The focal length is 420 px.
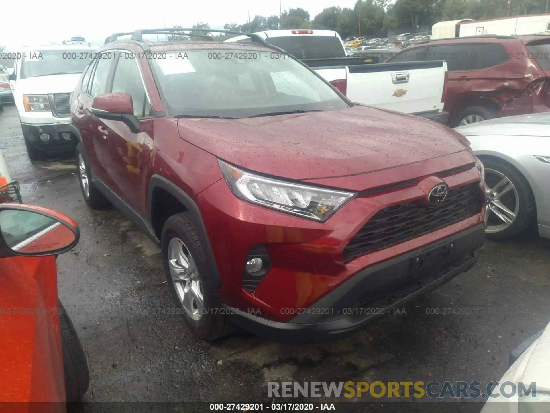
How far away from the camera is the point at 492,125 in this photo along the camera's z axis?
3.88 meters

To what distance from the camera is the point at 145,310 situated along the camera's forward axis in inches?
120

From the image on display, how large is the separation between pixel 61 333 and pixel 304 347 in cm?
138

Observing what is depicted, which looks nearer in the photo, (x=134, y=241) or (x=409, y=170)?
(x=409, y=170)

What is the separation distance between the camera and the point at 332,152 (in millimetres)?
2135

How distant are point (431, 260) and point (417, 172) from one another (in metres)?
0.47

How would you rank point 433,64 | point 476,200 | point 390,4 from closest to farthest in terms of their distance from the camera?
point 476,200 < point 433,64 < point 390,4

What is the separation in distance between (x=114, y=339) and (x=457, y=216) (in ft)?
7.46

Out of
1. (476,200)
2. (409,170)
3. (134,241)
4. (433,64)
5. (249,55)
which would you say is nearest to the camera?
(409,170)

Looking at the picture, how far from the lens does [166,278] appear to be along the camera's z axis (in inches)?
119

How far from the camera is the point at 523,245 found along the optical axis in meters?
3.72

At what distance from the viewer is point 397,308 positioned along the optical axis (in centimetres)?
216

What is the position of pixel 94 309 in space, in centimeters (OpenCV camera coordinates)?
(-133, 76, 306)

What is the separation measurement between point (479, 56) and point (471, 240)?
17.7 ft

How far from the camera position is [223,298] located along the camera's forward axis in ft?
7.09

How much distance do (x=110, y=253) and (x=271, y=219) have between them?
8.48 ft

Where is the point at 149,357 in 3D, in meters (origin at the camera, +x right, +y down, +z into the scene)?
(-0.77, 0.92, 2.55)

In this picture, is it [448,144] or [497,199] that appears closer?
[448,144]

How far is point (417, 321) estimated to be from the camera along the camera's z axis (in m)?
2.79

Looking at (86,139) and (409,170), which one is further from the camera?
(86,139)

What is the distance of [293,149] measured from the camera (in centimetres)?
216

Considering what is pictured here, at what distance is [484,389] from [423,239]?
0.87m

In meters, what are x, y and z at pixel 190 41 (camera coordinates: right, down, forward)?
(-0.74, -1.45, 3.68)
